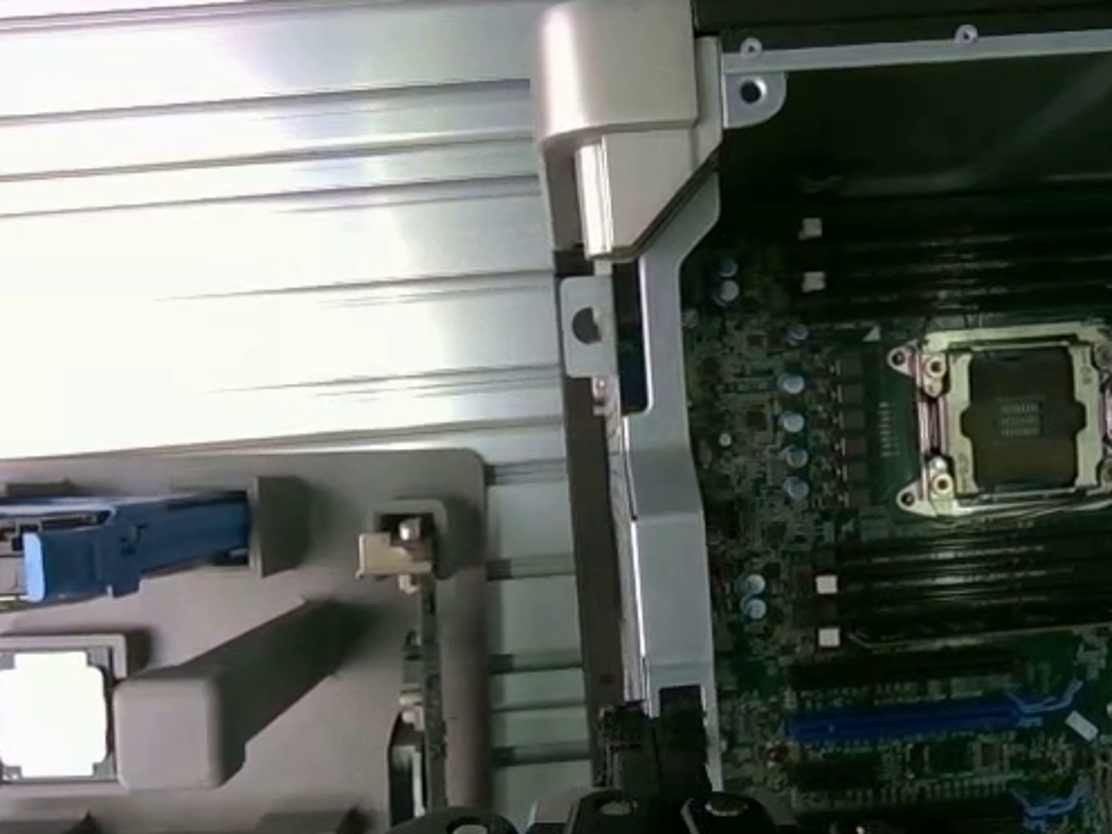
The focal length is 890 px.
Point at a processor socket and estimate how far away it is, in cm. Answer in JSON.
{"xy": [1021, 405], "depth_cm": 35.0}
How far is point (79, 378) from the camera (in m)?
0.368
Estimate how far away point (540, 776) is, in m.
0.375
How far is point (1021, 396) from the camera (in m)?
0.350
